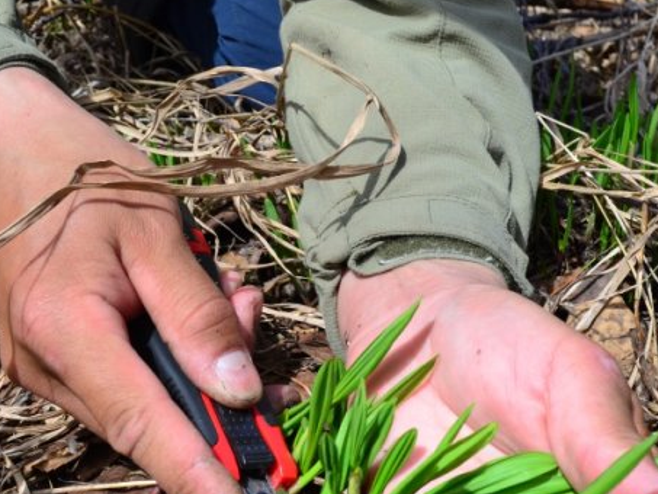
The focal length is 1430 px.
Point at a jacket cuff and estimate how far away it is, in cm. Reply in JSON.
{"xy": [411, 244], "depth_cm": 60.3}
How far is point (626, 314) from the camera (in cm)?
64.1
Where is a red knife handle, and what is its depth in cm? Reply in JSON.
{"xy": [212, 419], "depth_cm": 51.9}
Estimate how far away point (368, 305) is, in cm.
59.9
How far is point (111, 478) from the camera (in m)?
0.565
